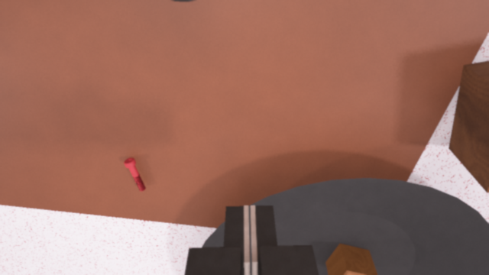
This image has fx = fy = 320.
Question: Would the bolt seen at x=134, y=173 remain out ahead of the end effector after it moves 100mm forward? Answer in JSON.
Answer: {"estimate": false}

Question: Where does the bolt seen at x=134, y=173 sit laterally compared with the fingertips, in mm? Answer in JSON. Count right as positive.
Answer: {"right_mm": -66}

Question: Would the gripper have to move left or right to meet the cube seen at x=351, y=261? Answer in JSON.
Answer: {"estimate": "right"}

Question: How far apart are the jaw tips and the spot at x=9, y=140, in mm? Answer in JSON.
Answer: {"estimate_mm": 147}

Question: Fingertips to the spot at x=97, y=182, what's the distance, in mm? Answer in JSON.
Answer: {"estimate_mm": 113}

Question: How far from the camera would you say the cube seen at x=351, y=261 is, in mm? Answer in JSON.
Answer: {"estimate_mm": 205}

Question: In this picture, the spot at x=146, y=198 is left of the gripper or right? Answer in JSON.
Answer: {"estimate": "left"}

